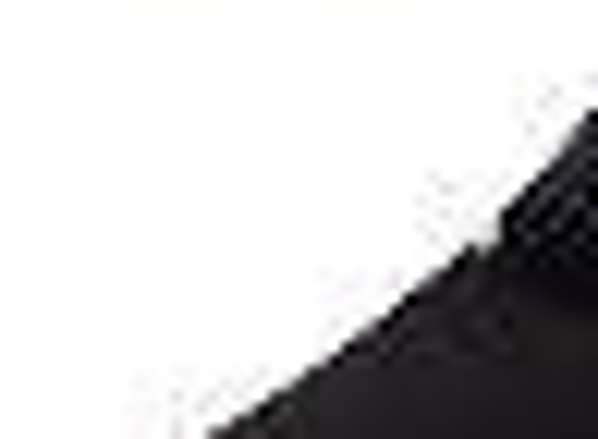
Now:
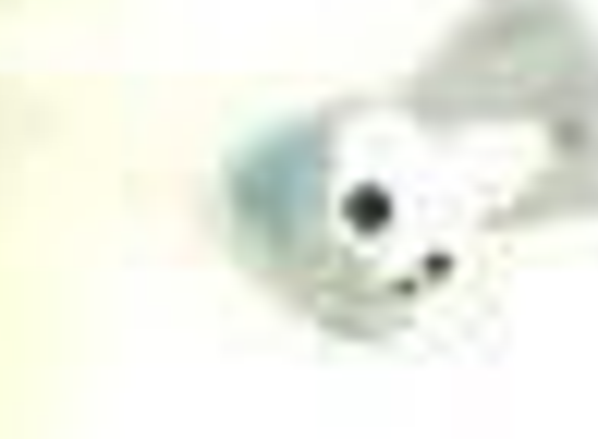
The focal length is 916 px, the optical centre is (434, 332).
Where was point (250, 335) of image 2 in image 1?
out of view
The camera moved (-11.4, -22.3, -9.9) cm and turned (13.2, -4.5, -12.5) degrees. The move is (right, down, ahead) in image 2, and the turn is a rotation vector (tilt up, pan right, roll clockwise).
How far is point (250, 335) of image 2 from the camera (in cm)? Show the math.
Match in image 1: out of view, so can't triangulate
Depth by eye ≈ 35.2 cm
